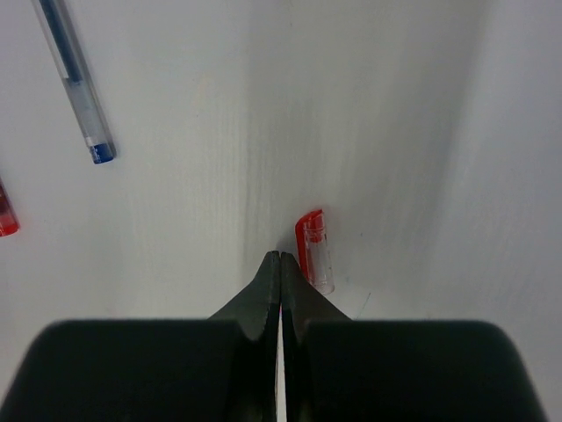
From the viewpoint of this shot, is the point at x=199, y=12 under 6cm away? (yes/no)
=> no
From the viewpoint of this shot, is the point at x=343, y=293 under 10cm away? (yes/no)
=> no
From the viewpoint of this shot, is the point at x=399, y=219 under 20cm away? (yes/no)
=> yes
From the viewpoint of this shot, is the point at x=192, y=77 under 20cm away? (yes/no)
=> yes
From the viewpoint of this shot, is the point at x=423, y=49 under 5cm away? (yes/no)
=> no
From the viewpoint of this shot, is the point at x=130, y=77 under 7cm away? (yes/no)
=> no
